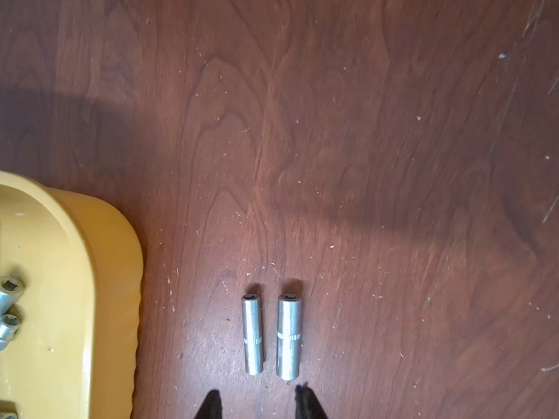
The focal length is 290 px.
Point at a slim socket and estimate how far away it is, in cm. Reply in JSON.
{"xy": [252, 322], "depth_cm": 17.8}
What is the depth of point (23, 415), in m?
0.224
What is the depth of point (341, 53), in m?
0.160
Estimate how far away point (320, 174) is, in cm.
17.0
